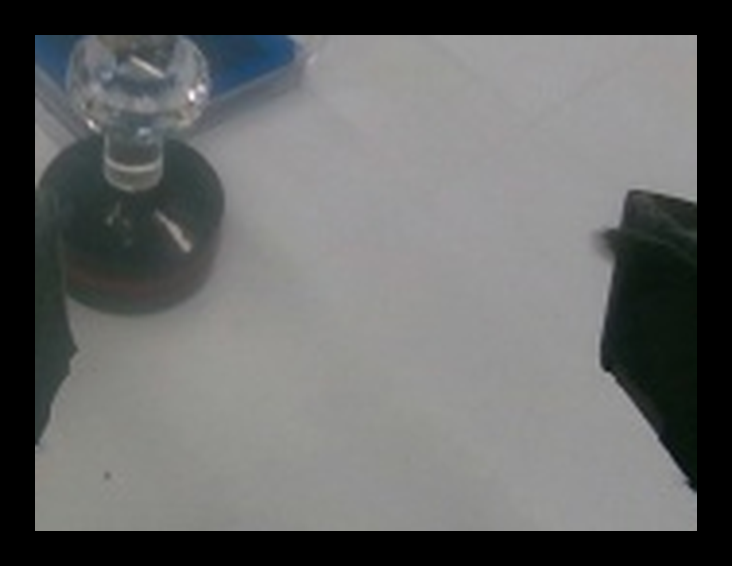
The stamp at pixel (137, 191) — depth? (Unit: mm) 220
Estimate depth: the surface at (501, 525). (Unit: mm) 226
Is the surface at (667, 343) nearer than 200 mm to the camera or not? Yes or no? yes
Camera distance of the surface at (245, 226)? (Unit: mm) 264
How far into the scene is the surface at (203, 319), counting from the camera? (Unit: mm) 238
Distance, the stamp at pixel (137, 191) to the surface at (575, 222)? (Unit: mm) 161
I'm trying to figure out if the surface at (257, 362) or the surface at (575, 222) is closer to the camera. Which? surface at (257, 362)
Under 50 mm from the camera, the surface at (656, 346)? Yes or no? no
